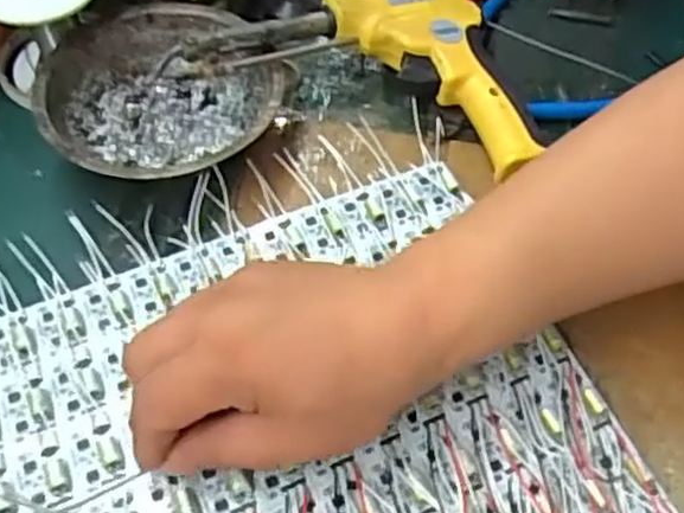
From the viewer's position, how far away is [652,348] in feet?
1.251

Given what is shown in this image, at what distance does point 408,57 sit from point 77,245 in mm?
204

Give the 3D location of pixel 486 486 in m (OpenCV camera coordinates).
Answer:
(0.063, 0.099, 0.342)

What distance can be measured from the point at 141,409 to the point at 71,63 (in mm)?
228

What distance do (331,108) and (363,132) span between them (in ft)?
0.104

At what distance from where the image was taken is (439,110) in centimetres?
45.6

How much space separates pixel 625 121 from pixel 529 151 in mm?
80

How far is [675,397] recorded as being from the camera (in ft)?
1.200

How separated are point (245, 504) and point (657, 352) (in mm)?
206

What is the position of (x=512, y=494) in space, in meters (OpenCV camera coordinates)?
(0.074, 0.102, 0.339)

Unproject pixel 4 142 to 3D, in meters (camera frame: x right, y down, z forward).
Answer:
(-0.187, -0.064, 0.460)

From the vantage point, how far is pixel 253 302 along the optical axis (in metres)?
0.309

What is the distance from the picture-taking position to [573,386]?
0.365m

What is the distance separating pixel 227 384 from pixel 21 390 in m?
0.129

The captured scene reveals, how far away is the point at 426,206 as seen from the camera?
42.5 centimetres

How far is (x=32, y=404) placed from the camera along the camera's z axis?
37.0 cm

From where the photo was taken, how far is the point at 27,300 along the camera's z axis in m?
0.399

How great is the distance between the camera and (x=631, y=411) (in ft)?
1.183
